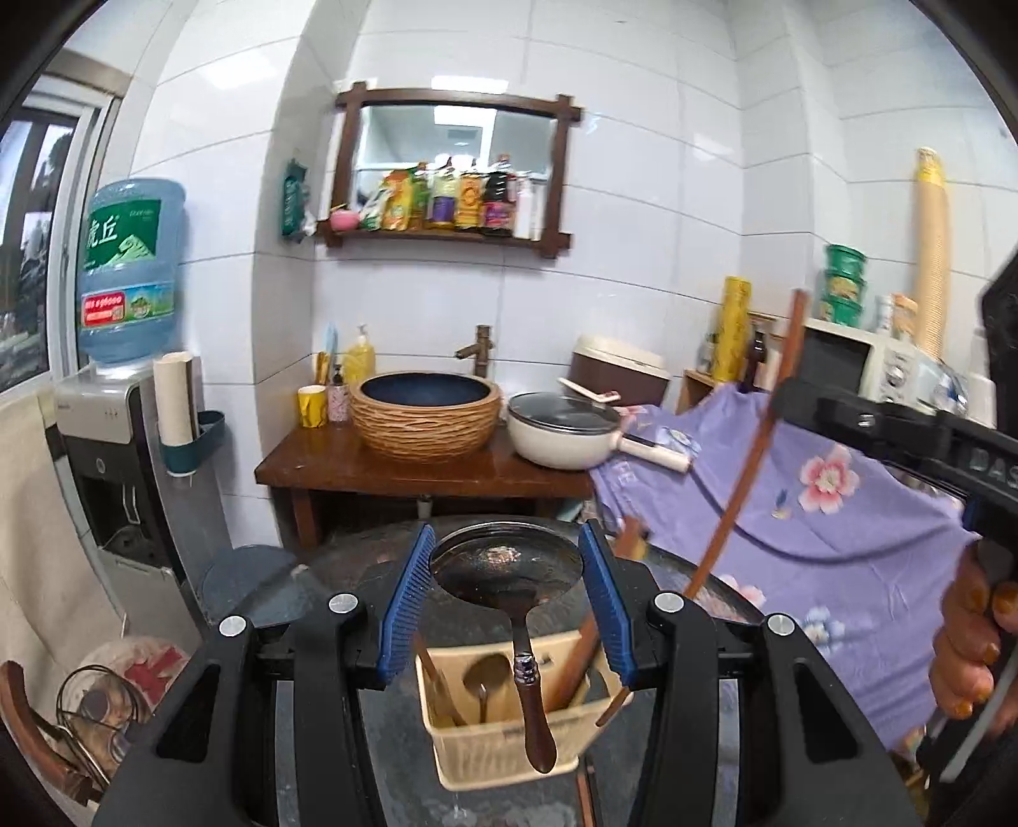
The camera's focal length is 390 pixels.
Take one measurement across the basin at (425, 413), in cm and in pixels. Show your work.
True size ≈ 34.8 cm
Opposite edges: (351, 414), (497, 421)
Apparent size = √((497 − 351)² + (421 − 414)²) = 146 px
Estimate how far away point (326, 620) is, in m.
0.066
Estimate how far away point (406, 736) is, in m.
0.289
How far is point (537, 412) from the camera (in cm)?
91.9
